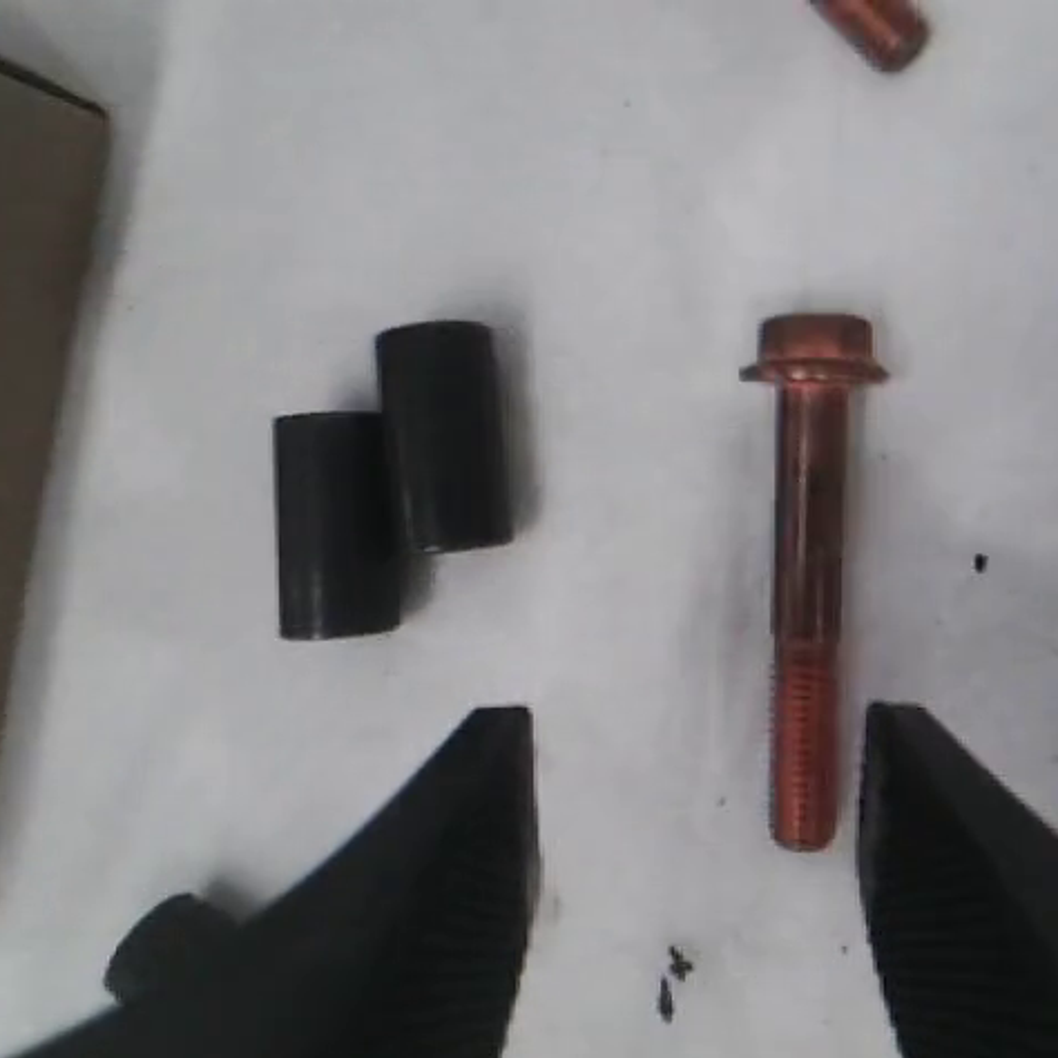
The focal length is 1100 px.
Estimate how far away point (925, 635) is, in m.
0.179
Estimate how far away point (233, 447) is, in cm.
19.6
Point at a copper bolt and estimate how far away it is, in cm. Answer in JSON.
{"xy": [815, 358], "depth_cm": 17.2}
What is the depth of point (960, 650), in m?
0.178
